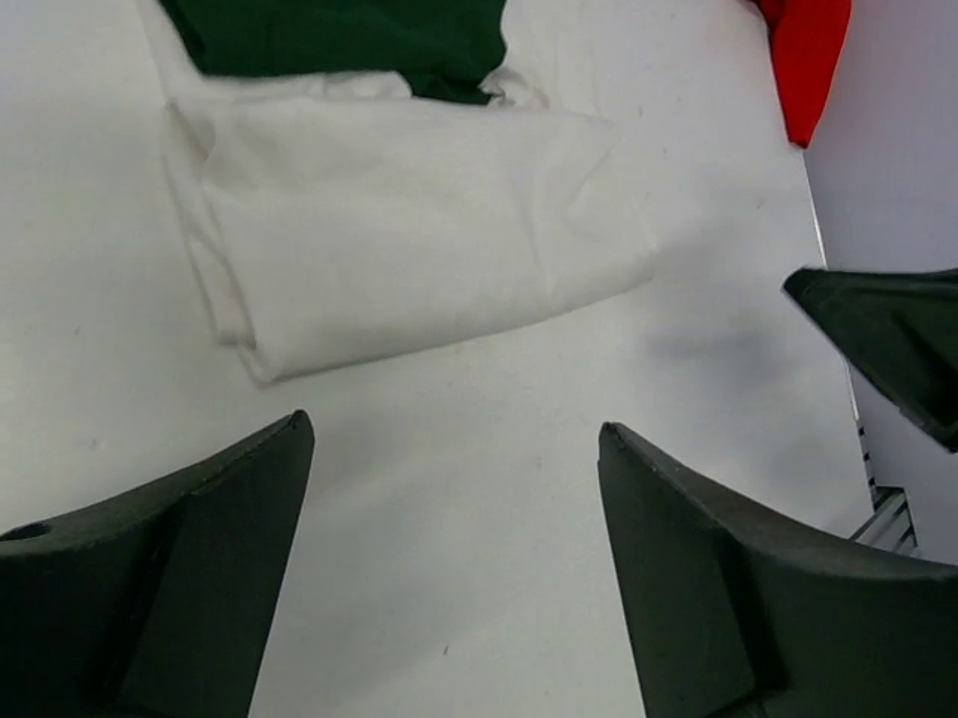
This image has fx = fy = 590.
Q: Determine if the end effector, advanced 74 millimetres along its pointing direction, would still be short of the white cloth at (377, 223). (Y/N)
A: Y
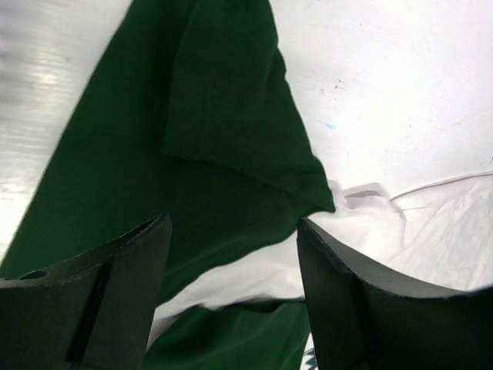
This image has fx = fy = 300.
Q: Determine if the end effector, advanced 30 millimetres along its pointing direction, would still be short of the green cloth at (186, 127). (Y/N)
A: Y
